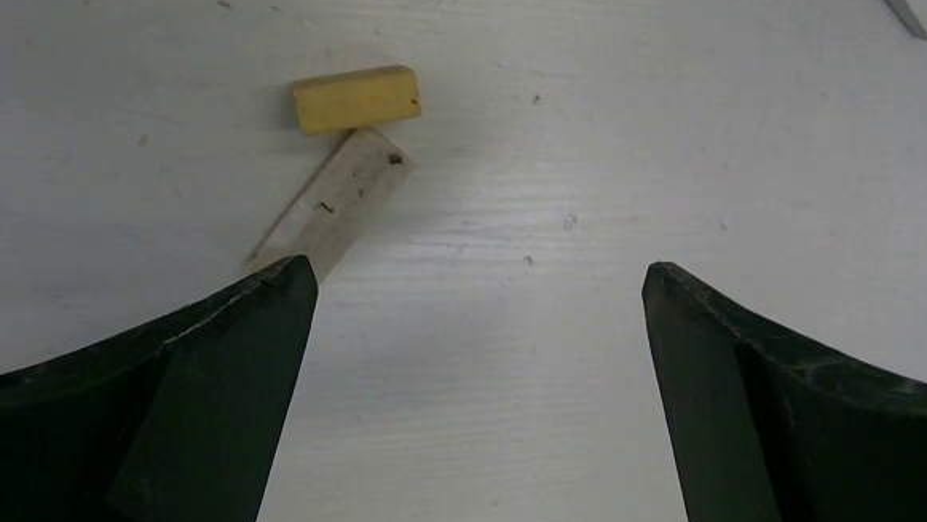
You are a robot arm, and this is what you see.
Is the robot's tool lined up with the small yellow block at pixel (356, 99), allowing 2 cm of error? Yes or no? no
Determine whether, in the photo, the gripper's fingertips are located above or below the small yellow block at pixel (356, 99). below
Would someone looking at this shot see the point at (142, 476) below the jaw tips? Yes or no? yes
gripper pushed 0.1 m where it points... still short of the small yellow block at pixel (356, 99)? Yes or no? no
